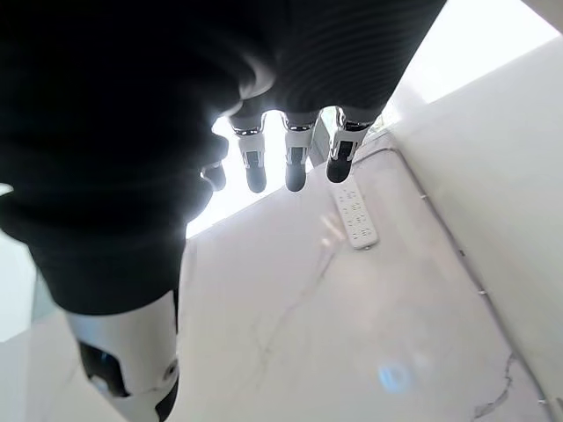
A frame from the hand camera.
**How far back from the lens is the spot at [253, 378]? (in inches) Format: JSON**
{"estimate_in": 30.6}

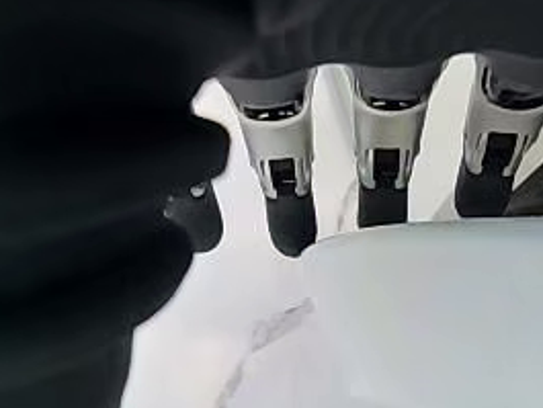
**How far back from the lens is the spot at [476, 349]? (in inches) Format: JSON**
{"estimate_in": 5.4}

